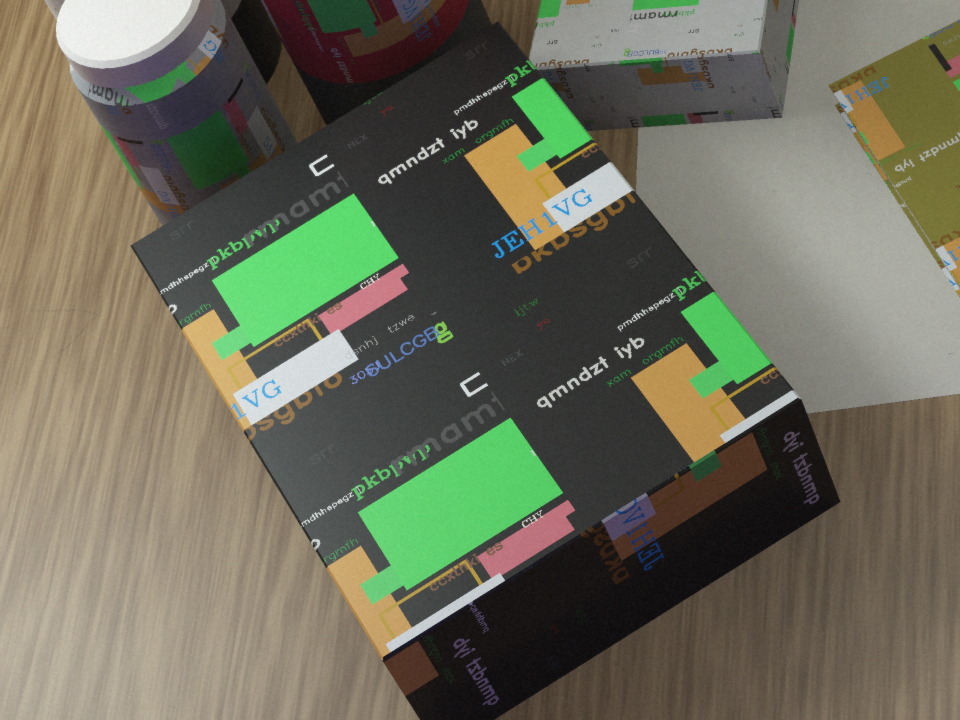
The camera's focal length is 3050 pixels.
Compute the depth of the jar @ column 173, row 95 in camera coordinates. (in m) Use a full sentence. From the lens, the jar @ column 173, row 95 is about 1.103 meters away.
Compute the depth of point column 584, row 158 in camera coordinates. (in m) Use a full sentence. From the lens, point column 584, row 158 is about 1.059 meters away.
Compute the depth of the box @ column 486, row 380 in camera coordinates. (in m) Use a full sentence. From the lens, the box @ column 486, row 380 is about 1.014 meters away.
